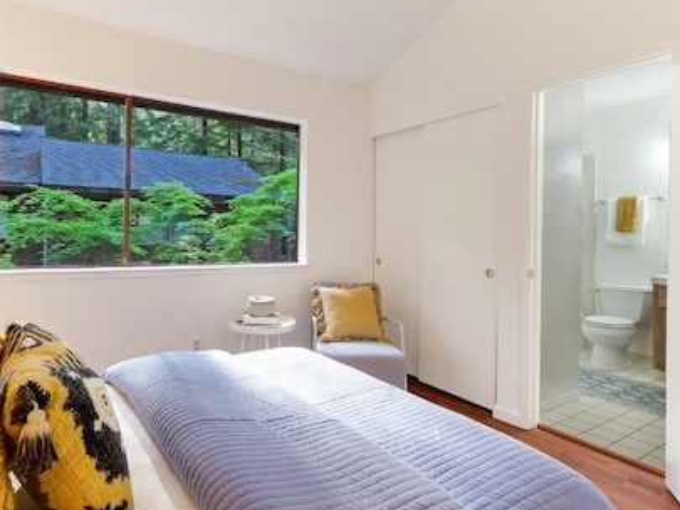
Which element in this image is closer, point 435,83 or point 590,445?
point 590,445

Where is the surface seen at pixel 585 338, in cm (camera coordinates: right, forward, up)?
(219, 442, -74)

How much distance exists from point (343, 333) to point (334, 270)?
74 cm

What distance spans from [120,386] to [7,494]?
0.89 meters

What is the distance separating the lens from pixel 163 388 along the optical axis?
1419mm

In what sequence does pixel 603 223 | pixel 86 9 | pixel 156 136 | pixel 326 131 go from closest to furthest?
1. pixel 86 9
2. pixel 156 136
3. pixel 326 131
4. pixel 603 223

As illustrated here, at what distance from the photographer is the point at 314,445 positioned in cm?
118

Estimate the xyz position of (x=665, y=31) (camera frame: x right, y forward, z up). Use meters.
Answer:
(1.48, 2.21, 1.04)

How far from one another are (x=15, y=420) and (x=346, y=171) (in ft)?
10.4

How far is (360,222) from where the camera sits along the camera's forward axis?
12.6 feet

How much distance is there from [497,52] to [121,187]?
8.36 feet

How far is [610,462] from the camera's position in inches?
99.9

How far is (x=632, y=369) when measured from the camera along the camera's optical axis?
4181 millimetres

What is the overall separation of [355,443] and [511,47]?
8.43 ft

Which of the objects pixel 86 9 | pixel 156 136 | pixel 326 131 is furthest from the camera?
pixel 326 131

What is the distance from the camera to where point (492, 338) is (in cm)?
301

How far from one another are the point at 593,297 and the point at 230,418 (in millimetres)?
4288

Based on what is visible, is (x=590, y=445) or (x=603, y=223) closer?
(x=590, y=445)

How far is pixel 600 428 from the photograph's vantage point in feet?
9.66

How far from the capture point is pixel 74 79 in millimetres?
2521

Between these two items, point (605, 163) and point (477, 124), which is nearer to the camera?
point (477, 124)

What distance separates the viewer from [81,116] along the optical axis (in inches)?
106

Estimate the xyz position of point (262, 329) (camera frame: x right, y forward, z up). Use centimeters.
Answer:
(-51, 291, -47)
